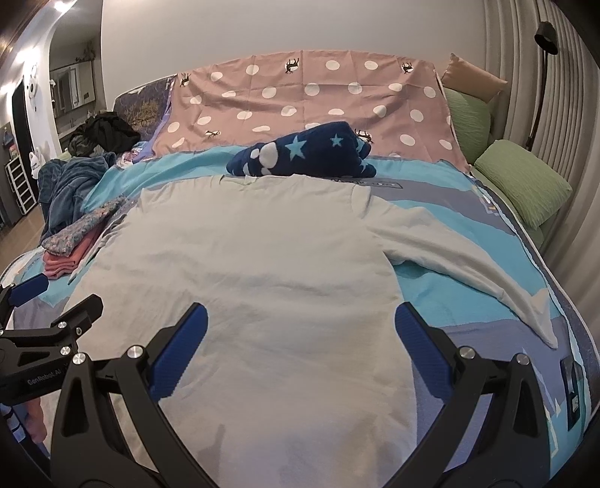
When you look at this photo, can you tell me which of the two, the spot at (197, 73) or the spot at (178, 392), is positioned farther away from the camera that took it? The spot at (197, 73)
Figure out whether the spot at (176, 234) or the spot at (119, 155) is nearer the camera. The spot at (176, 234)
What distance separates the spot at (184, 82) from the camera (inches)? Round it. 37 inches
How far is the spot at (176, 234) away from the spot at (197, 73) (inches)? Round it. 46 inches
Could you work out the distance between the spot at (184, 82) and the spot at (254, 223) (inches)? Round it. 47 inches
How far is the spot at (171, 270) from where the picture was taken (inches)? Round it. 10 inches
